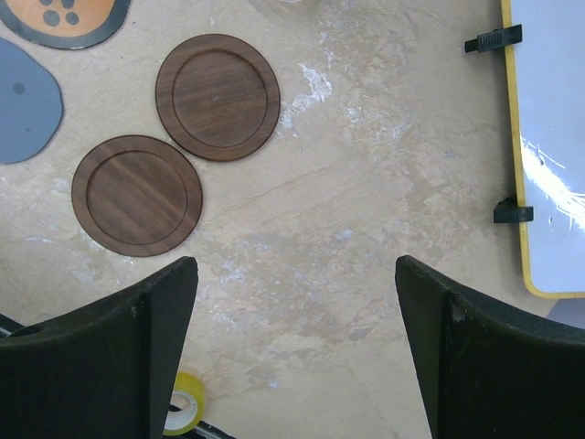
- farthest of the spot at pixel (332, 347) and the spot at pixel (17, 44): spot at pixel (332, 347)
- farthest of the spot at pixel (272, 171) and the spot at pixel (370, 322): spot at pixel (370, 322)
- the spot at pixel (207, 144) camera range (centimeters): 26.7
- camera depth of the spot at pixel (149, 158) (centimeters): 26.0
